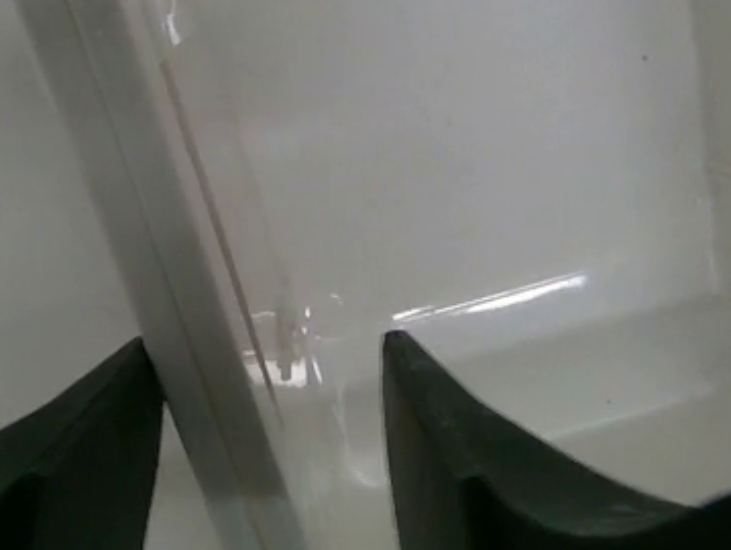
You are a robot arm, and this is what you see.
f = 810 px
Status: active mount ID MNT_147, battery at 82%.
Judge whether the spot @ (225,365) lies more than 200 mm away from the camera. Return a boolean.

False

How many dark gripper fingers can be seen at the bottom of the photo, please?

Two fingers

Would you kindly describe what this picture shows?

Two dark gripper fingers reach in from the bottom over a glossy white surface with raised edges, with a long grey strip running down the left side and a thin brownish line beside it.

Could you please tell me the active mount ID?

MNT_147

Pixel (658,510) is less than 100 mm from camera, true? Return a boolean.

True

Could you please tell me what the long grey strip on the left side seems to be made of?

It seems to be made of metal, though it could be a metal-coloured plastic.

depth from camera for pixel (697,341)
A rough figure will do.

240 mm.

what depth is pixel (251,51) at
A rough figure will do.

198 mm.

